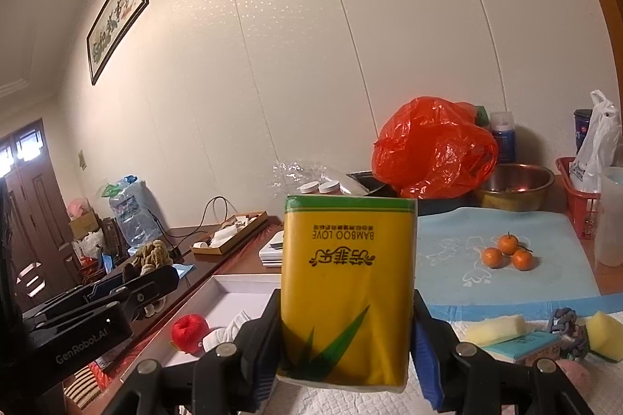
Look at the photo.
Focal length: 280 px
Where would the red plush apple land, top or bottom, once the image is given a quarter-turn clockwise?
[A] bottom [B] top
B
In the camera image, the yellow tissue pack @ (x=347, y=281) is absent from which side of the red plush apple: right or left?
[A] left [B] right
A
